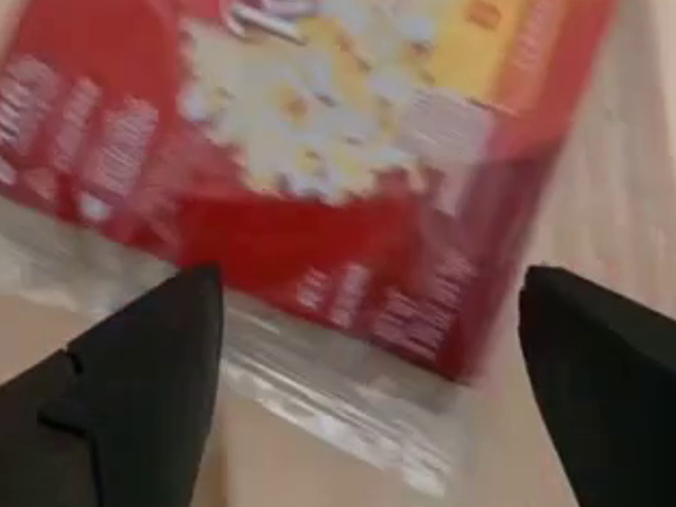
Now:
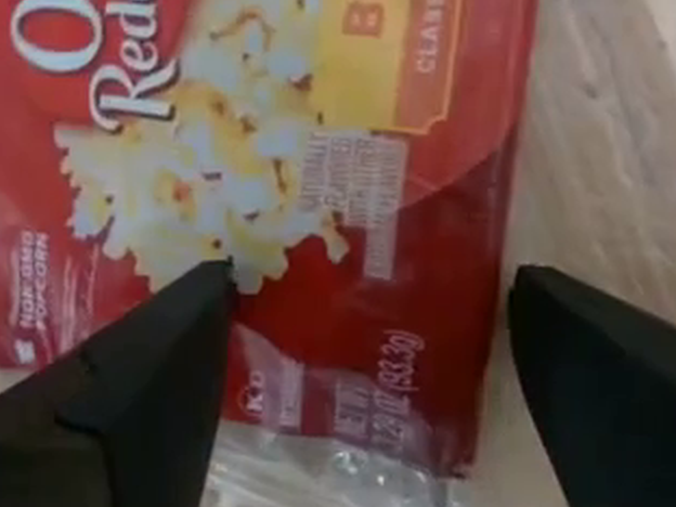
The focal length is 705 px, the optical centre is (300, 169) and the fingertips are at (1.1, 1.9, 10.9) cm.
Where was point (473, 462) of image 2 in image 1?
[482, 376]
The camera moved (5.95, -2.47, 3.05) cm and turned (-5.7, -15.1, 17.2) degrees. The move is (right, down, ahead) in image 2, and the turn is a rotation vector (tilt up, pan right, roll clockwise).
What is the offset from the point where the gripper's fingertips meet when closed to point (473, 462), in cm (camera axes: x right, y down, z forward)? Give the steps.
Same point in image 1: (482, 376)
Lens distortion: small
Without the rotation = (482, 376) rotated by (5.7, 15.1, -17.2) degrees = (742, 224)
Parallax in x = 742 - 473 = 269 px
Pixels from centre = 742 - 300 = 442 px
Depth = (focal length * move right - pixels from centre * move ahead) / parallax = (705 * 5.95 - 442 * 3.05) / 269 = (4194.75 - 1348.1) / 269 = 2846.65 / 269 = 10.6 cm
Right of the camera = (x - centre x) * depth / focal length = (473 - 300) * 10.6 / 705 = 2.6 cm
Down from the camera = (y - centre y) * depth / focal length = (462 - 169) * 10.6 / 705 = 4.4 cm
Offset = (right, down, depth) - fingertips = (2.6, 4.4, 10.6) - (1.1, 1.9, 10.9) = (1.5, 2.5, -0.3) cm
Would the fingertips close on that exact spot? no
